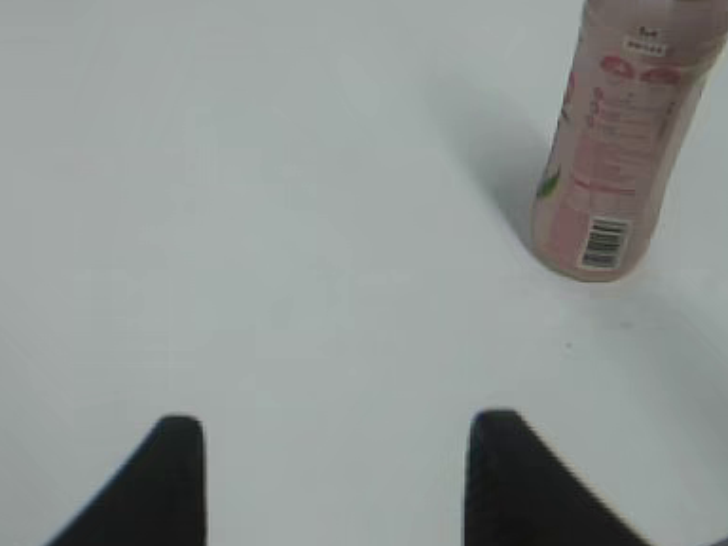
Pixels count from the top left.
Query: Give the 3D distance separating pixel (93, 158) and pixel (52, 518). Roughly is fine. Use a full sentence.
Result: The straight-line distance between pixel (93, 158) and pixel (52, 518) is 9 in.
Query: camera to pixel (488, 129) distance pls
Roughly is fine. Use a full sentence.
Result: Pixel (488, 129) lies at roughly 22 in from the camera.
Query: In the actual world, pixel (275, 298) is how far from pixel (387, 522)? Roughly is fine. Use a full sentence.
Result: The distance from pixel (275, 298) to pixel (387, 522) is 5 in.
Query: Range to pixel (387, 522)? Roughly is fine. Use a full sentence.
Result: The camera sees pixel (387, 522) at a depth of 15 in.
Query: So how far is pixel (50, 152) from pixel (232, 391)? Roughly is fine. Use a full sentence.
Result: The direct distance between pixel (50, 152) and pixel (232, 391) works out to 8 in.
